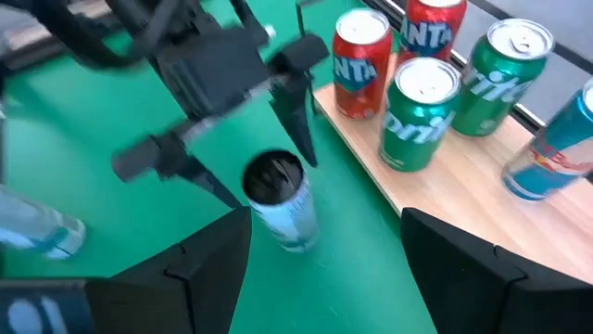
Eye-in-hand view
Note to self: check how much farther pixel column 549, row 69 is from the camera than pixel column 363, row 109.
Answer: Something like 1123 mm.
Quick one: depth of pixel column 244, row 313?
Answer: Close to 346 mm.
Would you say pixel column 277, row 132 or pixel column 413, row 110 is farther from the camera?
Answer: Pixel column 277, row 132, it's more distant.
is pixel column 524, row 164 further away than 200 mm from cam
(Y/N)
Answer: Y
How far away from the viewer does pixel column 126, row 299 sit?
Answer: Approximately 41 mm.
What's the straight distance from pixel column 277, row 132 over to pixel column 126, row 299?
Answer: ~440 mm
